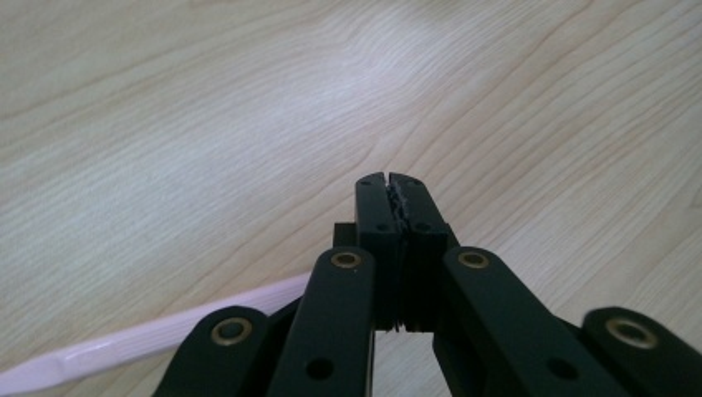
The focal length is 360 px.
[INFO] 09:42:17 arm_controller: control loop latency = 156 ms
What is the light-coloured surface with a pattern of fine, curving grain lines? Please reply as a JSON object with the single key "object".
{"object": "wood-grain surface"}
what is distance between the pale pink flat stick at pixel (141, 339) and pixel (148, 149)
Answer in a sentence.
A string stretched from the pale pink flat stick at pixel (141, 339) to pixel (148, 149) would measure 0.076 m.
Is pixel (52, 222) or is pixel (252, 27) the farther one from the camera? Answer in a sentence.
Seen from the camera, of pixel (52, 222) and pixel (252, 27) the further one is pixel (252, 27).
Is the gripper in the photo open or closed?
It appears closed.
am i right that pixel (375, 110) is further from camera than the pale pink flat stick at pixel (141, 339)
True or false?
True.
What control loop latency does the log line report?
The log line reports a control loop latency of 156 ms.
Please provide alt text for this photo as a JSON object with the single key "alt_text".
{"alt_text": "A black robotic gripper above a light wood-grain surface, with a slender pale pink object lying partly behind it."}
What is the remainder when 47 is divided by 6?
The remainder is 5.
